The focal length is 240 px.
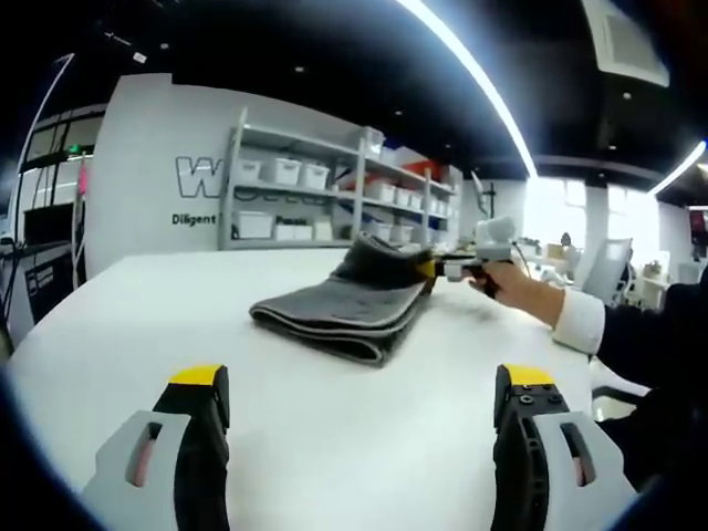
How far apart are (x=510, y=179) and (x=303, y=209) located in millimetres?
5316

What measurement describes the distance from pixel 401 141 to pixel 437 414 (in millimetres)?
4755

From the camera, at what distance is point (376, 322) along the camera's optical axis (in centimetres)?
22.7

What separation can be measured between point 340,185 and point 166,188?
239.5cm

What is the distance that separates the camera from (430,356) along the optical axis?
23.2 cm

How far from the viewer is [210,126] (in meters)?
1.98

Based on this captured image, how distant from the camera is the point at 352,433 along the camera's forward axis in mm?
125

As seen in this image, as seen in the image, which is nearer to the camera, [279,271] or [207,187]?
[279,271]

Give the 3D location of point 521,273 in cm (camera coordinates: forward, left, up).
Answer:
(32.3, -27.5, -1.5)

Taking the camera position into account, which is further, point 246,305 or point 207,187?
point 207,187

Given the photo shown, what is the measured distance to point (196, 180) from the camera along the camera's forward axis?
2049 millimetres

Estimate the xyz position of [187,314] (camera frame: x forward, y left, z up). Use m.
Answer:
(0.263, 0.242, -0.071)

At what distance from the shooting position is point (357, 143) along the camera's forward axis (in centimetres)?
287.3

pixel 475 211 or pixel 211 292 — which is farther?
pixel 475 211

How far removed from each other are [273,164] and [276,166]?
67mm

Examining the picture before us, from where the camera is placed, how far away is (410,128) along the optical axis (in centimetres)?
369.7

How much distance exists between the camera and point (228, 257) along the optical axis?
0.79 m

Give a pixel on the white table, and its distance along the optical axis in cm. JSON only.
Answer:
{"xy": [167, 321], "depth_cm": 22.9}
